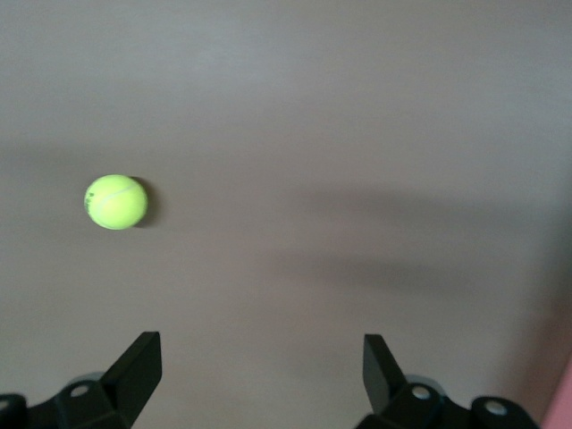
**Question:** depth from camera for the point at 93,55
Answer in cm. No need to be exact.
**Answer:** 41

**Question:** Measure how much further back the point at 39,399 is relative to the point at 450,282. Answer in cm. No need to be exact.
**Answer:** 9

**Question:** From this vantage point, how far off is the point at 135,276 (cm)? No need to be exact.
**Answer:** 48

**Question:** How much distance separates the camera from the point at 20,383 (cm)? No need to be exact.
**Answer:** 54

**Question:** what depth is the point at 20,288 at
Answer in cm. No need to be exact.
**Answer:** 50

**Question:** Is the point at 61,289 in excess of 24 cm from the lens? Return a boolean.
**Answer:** True

